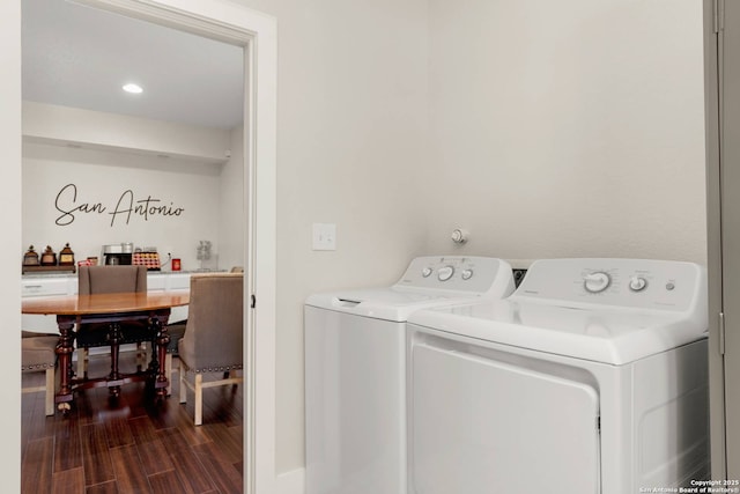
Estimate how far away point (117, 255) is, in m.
4.79
